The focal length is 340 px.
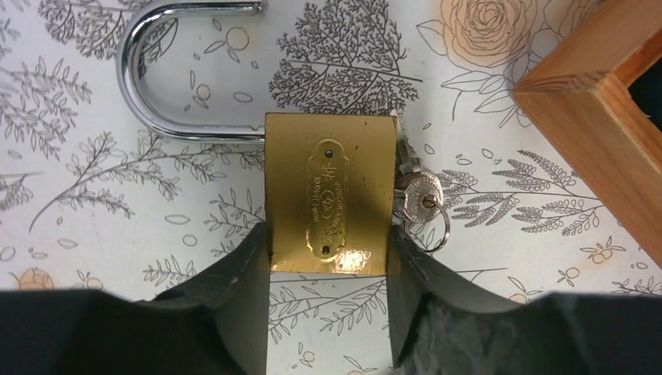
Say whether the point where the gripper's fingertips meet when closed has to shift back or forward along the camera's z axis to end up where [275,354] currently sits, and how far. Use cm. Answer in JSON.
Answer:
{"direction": "forward", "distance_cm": 2.1}

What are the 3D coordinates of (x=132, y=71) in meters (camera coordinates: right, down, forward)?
(-0.083, -0.049, 0.138)

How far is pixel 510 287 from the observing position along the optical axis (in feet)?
0.517

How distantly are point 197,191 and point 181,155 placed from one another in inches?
0.68

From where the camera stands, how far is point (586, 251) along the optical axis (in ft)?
0.500

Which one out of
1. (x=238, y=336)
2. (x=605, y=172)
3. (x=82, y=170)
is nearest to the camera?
(x=238, y=336)

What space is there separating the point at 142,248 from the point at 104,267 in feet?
0.073

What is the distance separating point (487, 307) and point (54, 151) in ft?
0.586

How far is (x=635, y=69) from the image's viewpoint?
8.8 cm

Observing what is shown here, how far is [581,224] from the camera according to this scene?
14.9cm

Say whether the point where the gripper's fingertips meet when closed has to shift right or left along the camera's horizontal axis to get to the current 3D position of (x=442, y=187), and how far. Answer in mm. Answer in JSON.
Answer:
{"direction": "right", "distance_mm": 48}

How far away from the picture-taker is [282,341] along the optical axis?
16.8 centimetres

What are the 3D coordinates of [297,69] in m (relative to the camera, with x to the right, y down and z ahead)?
(-0.015, -0.049, 0.137)

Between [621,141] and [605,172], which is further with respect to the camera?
[605,172]

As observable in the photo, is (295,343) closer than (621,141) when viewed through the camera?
No

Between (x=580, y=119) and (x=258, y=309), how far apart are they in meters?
0.117

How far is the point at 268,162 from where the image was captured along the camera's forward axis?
0.425 ft

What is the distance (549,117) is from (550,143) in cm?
2.2

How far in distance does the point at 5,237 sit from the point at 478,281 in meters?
0.224

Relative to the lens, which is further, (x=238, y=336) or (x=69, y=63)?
(x=69, y=63)

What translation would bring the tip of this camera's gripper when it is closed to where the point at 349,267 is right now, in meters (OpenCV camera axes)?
(0.007, 0.013, -0.013)

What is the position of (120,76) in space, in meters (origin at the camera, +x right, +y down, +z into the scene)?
(-0.089, -0.047, 0.139)

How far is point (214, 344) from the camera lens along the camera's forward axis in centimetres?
6.3

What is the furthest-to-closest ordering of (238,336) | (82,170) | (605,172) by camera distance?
(82,170)
(605,172)
(238,336)

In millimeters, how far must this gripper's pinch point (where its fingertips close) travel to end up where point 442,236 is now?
50

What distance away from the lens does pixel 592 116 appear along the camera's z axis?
0.099 metres

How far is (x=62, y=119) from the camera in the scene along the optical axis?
14.4 centimetres
